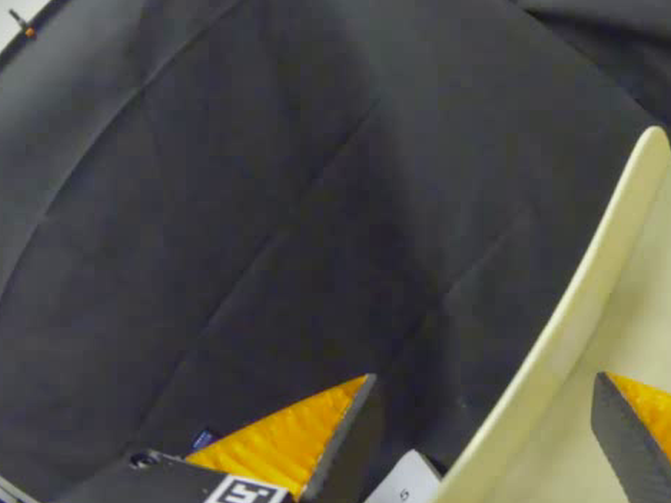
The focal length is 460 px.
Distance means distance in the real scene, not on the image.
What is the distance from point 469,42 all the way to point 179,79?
1.973 ft

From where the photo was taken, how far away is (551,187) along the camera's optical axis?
81.4 cm

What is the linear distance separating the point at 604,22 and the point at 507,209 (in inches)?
18.86

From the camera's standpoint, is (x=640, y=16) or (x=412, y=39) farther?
(x=412, y=39)

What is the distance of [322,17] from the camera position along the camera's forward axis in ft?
2.777

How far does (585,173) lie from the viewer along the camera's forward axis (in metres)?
0.792

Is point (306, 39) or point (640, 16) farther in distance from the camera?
point (306, 39)

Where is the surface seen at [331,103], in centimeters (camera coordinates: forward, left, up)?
(85.4, 1.9, 32.1)

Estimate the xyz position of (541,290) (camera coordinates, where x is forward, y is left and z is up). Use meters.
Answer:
(0.847, -0.398, -0.099)

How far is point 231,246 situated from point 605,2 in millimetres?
883

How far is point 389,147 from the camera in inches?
33.81

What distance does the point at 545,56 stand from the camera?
2.529ft

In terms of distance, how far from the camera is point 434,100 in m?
0.837

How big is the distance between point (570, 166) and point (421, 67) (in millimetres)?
377

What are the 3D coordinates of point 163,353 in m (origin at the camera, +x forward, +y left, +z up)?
(0.833, 0.349, -0.233)

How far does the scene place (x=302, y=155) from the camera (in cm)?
85.3

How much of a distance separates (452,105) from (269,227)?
1.454 ft

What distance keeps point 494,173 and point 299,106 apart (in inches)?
16.03

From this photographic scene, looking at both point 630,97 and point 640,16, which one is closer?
point 640,16

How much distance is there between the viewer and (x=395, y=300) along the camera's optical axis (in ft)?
2.867

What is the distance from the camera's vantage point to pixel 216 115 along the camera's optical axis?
0.838 meters
